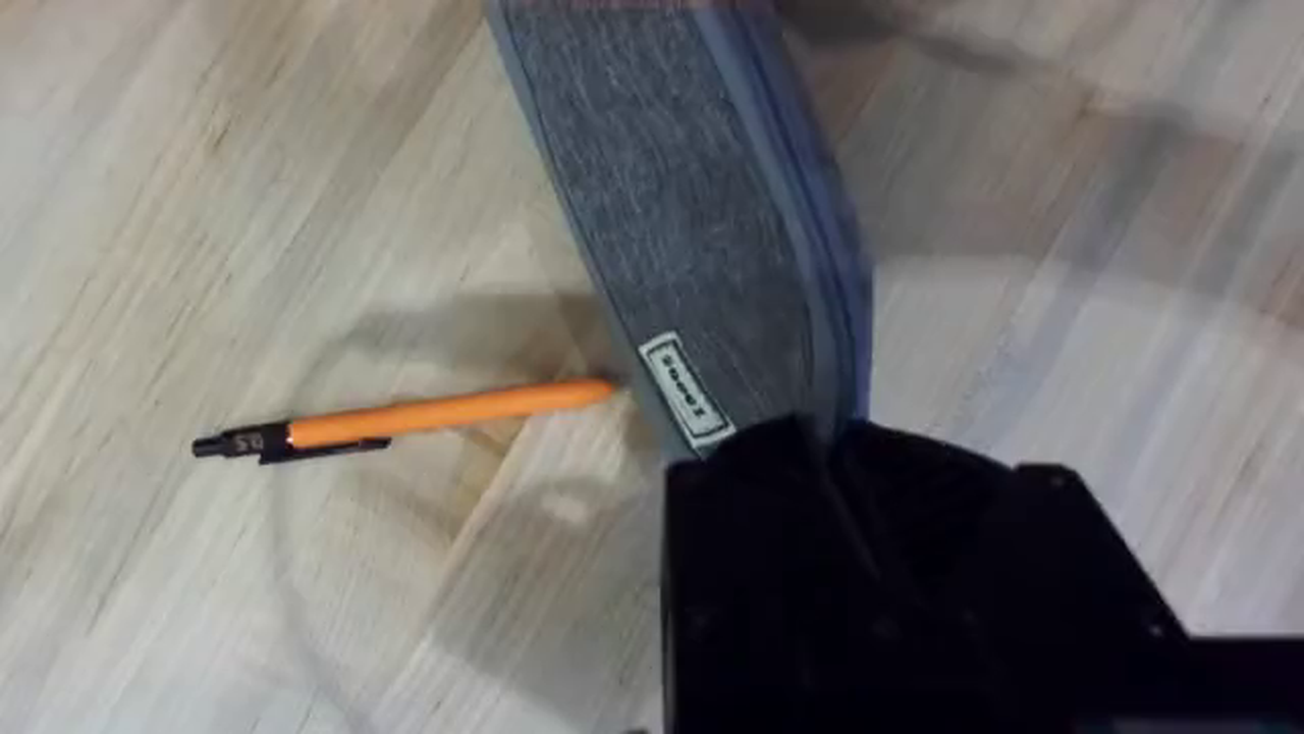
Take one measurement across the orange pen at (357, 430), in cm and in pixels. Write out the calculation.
True size ≈ 14.5 cm
Edges: (195, 454), (610, 395)
Size in pixels = sqrt((610 - 195)^2 + (454 - 395)^2) = 419 px
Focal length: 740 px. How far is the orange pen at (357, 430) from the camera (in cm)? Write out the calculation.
Distance from the camera = focal length * true size / size in pixels = 740 * 14.5 / 419 = 25.6 cm
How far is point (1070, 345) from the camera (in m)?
0.29
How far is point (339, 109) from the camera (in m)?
0.27
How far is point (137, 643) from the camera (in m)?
0.26
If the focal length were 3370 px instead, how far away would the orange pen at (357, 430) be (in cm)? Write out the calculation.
Distance from the camera = focal length * true size / size in pixels = 3370 * 14.5 / 419 = 116.6 cm
